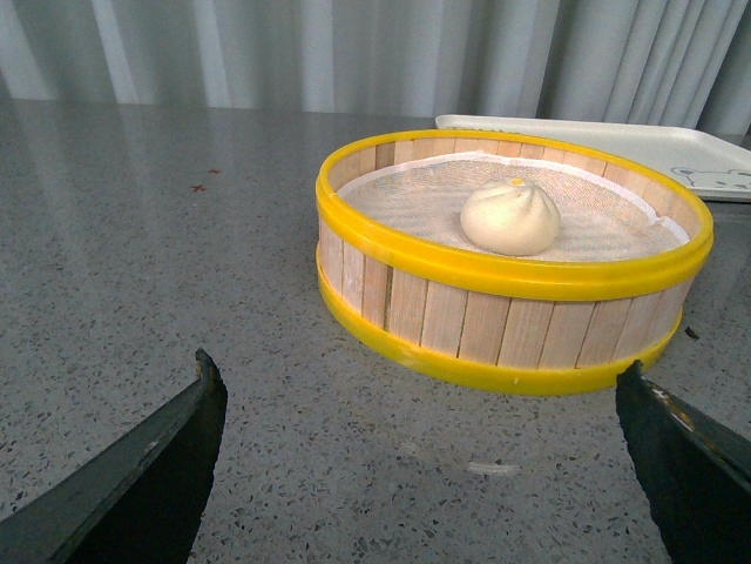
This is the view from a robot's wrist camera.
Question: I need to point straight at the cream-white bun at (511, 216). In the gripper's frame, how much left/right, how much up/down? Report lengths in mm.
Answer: Go 68 millimeters right and 28 millimeters down.

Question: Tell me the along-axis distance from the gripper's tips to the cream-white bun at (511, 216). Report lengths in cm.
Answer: Something like 17.3 centimeters.

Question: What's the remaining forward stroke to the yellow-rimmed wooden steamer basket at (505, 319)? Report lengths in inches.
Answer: 3.1 inches along the approach axis.

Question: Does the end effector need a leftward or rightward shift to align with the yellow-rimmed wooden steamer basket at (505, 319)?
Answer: My answer: right.

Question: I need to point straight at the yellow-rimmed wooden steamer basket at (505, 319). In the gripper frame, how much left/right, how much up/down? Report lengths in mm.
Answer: Move 43 millimeters right and 35 millimeters down.

